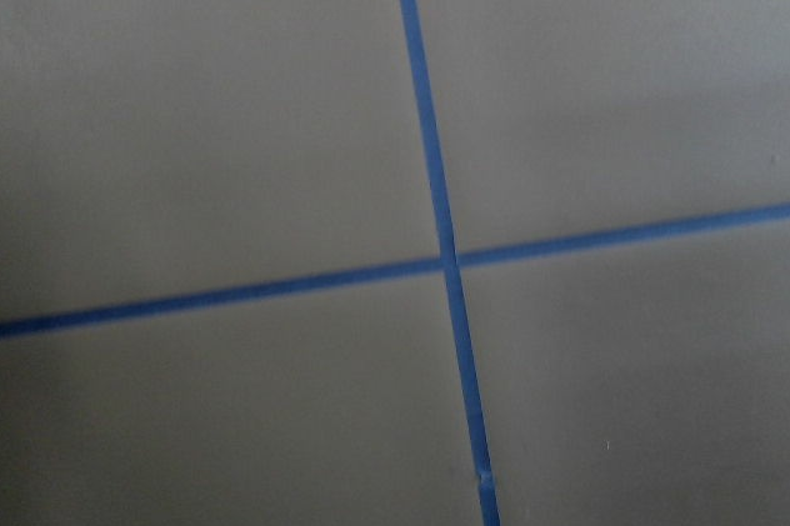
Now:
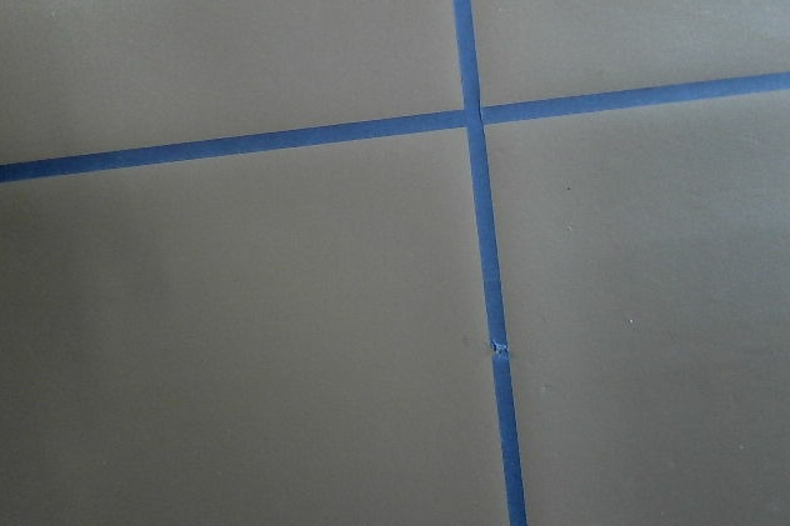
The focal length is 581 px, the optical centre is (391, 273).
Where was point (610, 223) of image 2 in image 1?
[582, 355]
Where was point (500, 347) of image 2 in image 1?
[485, 475]
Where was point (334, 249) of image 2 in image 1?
[324, 390]
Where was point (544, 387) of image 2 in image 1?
[528, 513]
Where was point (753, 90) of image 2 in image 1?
[708, 226]
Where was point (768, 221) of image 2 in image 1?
[729, 347]
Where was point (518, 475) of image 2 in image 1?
out of view
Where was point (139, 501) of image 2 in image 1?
out of view
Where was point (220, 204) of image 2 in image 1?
[215, 352]
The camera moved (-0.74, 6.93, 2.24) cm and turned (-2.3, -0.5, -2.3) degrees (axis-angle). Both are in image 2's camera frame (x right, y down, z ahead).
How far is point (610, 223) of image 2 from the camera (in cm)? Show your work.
Match in image 1: (582, 355)
Lens distortion: small
Corrected for the turn = (582, 355) rotated by (2.3, 0.5, 2.3) degrees = (584, 339)
Parallax in y = 339 - 223 = 116 px
Pixels from centre = 339 - 273 = 66 px
Depth = (focal length * move down - pixels from centre * move ahead) / parallax = (581 * 6.93 - 66 * 2.24) / 116 = (4026.33 - 147.84) / 116 = 3878.49 / 116 = 33.4 cm
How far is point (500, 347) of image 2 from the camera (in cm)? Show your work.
Match in image 1: (485, 475)
Lens distortion: small
Corrected for the turn = (485, 475) rotated by (2.3, 0.5, 2.3) degrees = (481, 453)
Parallax in y = 453 - 347 = 106 px
Pixels from centre = 453 - 273 = 180 px
Depth = (focal length * move down - pixels from centre * move ahead) / parallax = (581 * 6.93 - 180 * 2.24) / 106 = (4026.33 - 403.2) / 106 = 3623.13 / 106 = 34.2 cm
